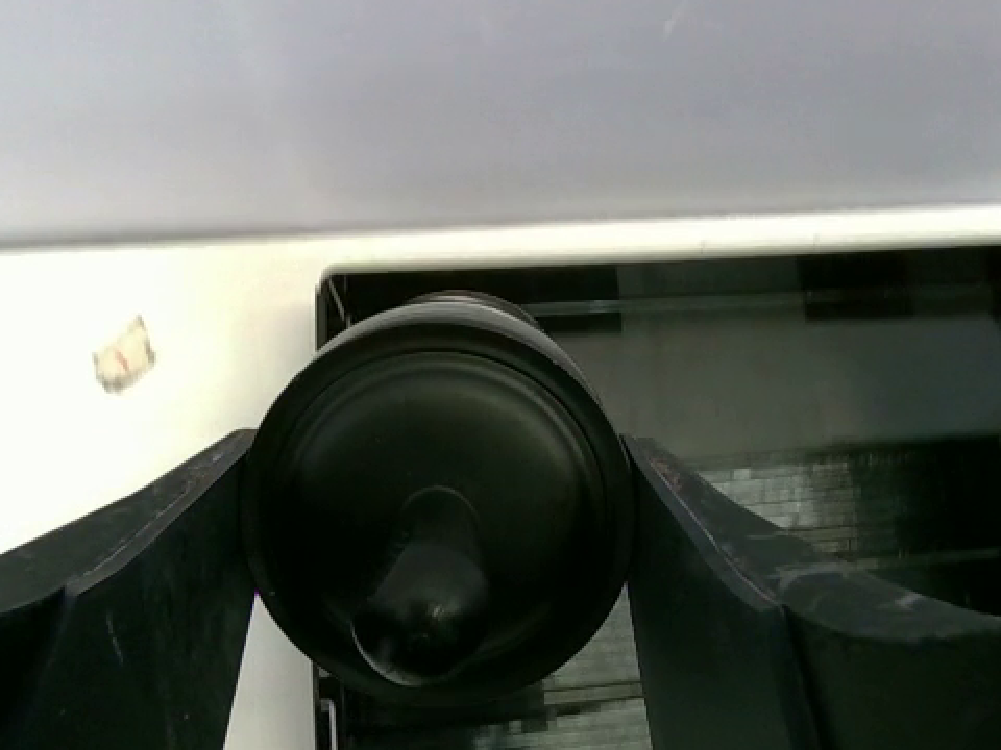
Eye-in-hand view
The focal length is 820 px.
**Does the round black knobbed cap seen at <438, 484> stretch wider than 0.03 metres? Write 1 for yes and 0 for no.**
1

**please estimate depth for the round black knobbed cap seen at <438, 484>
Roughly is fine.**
Roughly 0.12 metres from the viewpoint.

